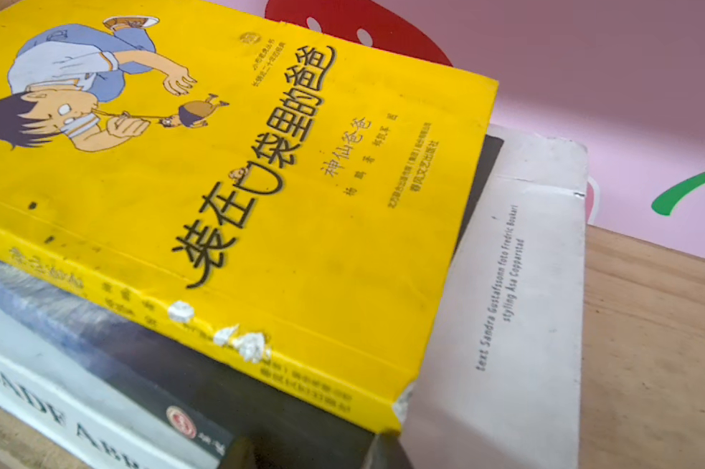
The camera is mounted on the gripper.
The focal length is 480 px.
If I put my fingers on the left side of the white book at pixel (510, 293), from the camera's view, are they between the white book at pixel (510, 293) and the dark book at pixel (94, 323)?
yes

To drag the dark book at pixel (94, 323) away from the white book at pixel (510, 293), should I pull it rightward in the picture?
no

